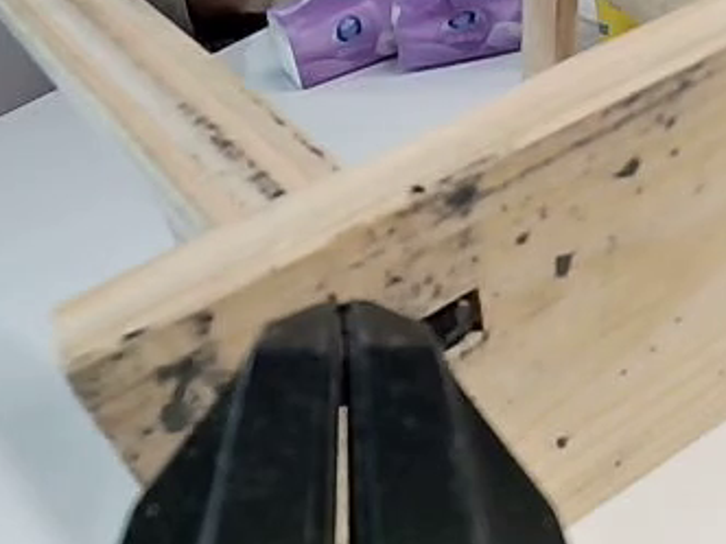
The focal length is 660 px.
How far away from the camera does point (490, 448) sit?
0.069m

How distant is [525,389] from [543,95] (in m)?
0.067

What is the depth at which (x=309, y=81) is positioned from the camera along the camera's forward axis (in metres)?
0.665

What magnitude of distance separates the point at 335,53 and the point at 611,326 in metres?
0.554

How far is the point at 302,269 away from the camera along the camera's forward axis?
104 mm

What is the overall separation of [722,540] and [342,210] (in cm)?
15.9

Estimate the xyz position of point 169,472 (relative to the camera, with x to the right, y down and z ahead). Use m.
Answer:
(-0.019, 0.020, 0.065)

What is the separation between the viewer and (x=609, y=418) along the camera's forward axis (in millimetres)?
182

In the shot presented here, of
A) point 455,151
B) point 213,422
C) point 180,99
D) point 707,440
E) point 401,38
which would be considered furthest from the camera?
point 401,38

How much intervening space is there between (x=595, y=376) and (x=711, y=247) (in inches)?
1.59

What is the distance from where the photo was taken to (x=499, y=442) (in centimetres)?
7.0

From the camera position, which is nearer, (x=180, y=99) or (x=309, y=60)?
(x=180, y=99)

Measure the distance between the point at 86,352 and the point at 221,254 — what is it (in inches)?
1.02

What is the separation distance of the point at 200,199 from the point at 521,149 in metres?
0.059

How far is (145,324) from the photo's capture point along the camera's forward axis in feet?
0.326

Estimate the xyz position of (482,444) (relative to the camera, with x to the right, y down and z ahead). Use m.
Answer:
(0.012, 0.018, 0.068)

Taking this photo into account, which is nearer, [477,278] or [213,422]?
[213,422]

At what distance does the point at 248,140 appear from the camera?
0.450 feet

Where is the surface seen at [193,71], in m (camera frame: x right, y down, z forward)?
(-0.042, -0.049, 0.162)

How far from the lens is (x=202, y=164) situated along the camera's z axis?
0.134 metres

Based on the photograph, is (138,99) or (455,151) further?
(138,99)

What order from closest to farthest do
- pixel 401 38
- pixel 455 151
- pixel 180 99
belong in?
pixel 455 151 < pixel 180 99 < pixel 401 38

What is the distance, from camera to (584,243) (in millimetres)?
136
